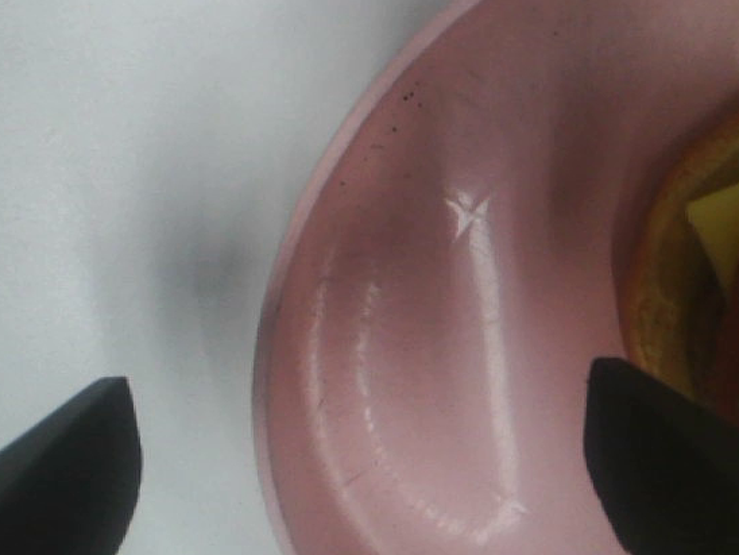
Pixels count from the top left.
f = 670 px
Roughly how far is the point at x=109, y=384 from the point at x=407, y=47 in the actual scene? Answer in a sentence. Answer: I'd say 91 millimeters.
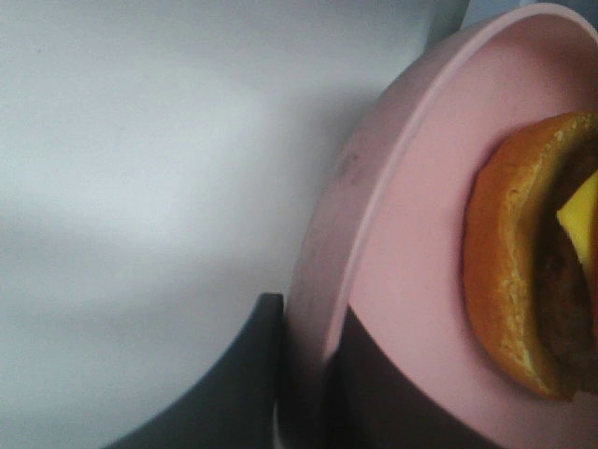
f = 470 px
Roughly how far is the point at x=555, y=351 from the point at x=480, y=430 in the actual scene? Answer in a sentence. Answer: I'd say 105 millimeters.
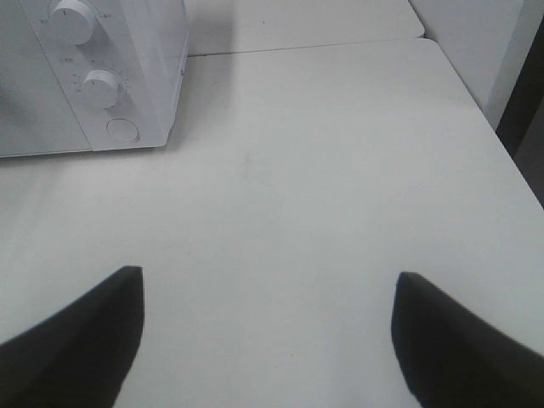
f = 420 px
Roughly how far is the point at x=129, y=255 from the point at x=86, y=359 in the actual scene? Answer in a sentence. Answer: I'd say 355 millimeters.
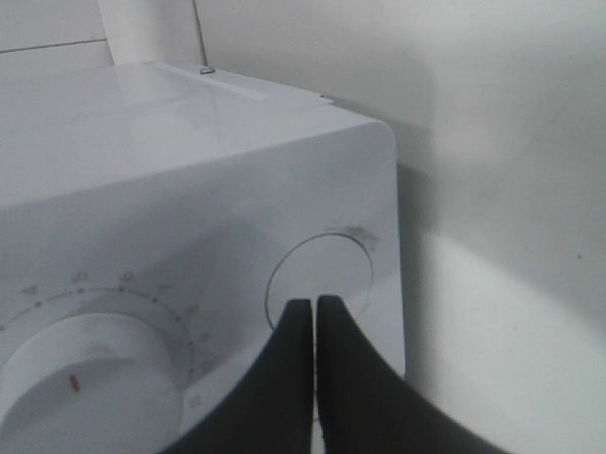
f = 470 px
Roughly how far is the point at x=553, y=270 from the point at x=574, y=317 in the actual scene? Answer in a sentence. Answer: I'd say 12 millimeters.
